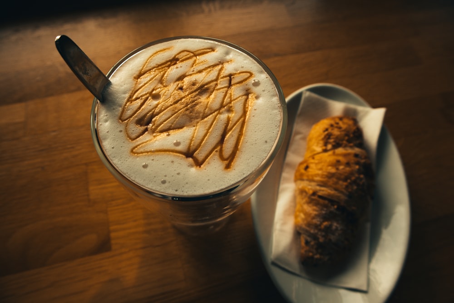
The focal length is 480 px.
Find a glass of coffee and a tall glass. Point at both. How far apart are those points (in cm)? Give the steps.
Glass of coffee: at (189, 127), depth ~ 24.5 cm
Tall glass: at (209, 201), depth ~ 23.4 cm
Gap in the image plane ~ 3.8 cm
Depth gap = 24.5 - 23.4 = 1.1 cm
Distance = sqrt(gap in the image plane**2 + depth gap**2) = sqrt(3.8**2 + 1.1**2) = 4.0 cm
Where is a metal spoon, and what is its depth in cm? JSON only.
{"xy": [82, 66], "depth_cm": 24.2}
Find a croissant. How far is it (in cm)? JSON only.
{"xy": [331, 190], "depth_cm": 30.2}
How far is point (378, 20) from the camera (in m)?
0.42
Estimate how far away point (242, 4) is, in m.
0.42
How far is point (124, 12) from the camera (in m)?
0.41
